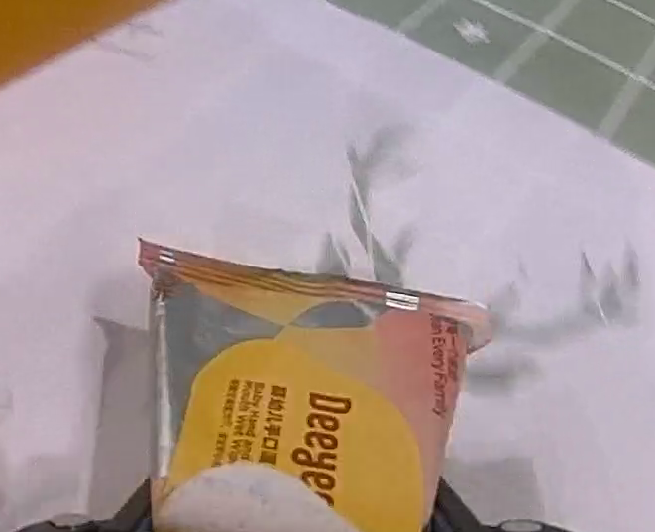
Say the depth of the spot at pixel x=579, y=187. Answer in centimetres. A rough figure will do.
25 centimetres.
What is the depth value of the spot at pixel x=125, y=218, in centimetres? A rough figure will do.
Estimated at 23 centimetres.
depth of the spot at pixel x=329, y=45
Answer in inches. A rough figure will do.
11 inches or so.
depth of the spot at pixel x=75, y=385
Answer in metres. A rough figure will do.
The camera is 0.20 metres from the spot at pixel x=75, y=385.
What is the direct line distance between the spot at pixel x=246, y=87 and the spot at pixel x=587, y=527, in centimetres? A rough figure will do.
Around 19 centimetres, point to point.
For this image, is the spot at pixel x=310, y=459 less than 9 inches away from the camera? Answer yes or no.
Yes
